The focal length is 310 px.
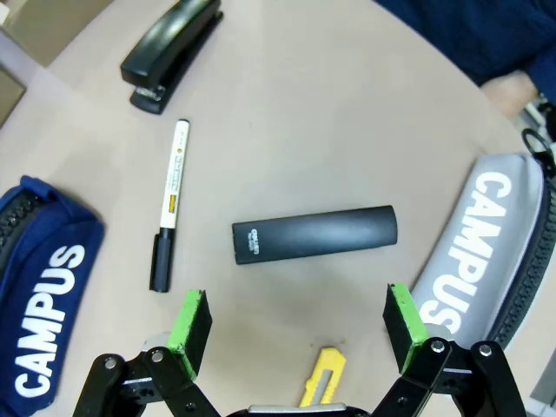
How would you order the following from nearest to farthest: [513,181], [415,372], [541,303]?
1. [415,372]
2. [513,181]
3. [541,303]

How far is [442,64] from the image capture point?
0.283 meters

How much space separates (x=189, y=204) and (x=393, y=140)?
0.600 ft

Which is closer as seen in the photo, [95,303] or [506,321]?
[506,321]

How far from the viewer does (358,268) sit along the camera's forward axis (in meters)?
0.251

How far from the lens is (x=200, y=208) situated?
0.242 meters

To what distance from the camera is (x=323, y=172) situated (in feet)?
0.838

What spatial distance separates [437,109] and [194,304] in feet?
0.929

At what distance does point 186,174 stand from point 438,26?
0.337 meters

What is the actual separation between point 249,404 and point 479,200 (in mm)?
268

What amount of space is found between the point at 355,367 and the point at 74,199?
10.98 inches

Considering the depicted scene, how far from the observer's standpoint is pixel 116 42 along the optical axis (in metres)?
0.247

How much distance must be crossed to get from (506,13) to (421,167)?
0.749 ft

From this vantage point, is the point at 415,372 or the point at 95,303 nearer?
the point at 415,372

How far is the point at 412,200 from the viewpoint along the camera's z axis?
0.860 feet

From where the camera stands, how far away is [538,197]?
19.1cm

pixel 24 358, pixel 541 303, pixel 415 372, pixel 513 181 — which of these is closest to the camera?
pixel 415 372

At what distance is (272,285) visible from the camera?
0.242 meters

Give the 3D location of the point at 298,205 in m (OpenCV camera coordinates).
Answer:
(0.016, -0.007, 0.251)

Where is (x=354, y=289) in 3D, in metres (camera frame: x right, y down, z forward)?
(0.063, 0.061, 0.249)

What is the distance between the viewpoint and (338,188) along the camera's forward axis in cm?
25.6

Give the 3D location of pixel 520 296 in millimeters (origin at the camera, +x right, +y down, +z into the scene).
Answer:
(182, 61, 183)
